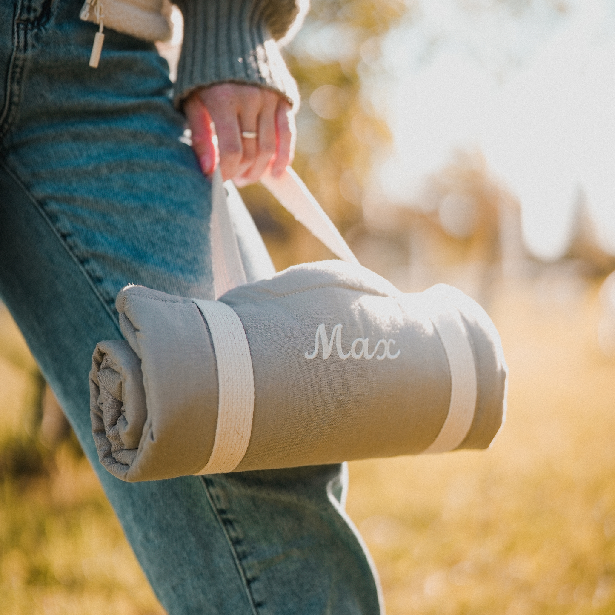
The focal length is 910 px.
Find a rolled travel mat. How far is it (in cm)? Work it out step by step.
Location: (293, 374)
Edge pixels: (92, 393), (502, 359)
Size in pixels = √((502 - 92)² + (393 - 359)²) = 411 px
Physical size ≈ 33.0 cm
Depth = focal length × physical size / size in pixels = 910 × 33.0 / 411 = 73.1 cm
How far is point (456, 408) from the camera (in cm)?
78.5
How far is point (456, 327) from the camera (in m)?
0.80
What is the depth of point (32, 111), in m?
0.81
